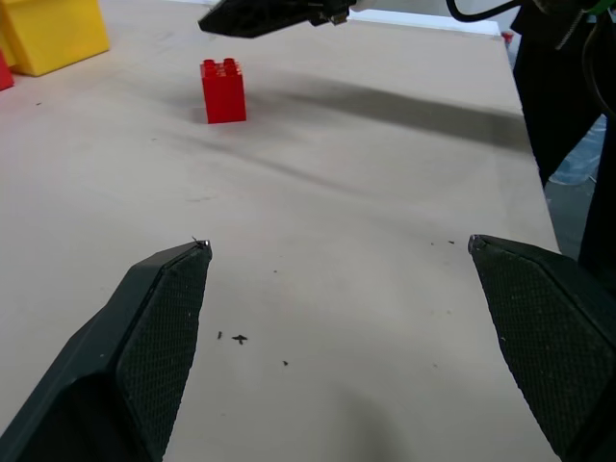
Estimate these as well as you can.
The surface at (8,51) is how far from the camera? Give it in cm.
34.0 cm
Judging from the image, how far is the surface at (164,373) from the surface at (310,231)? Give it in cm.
14.6 cm
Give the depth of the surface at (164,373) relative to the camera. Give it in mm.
70 mm
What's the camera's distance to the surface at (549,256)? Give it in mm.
76 mm
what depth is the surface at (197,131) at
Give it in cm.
29.4 cm
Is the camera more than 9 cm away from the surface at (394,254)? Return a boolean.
true
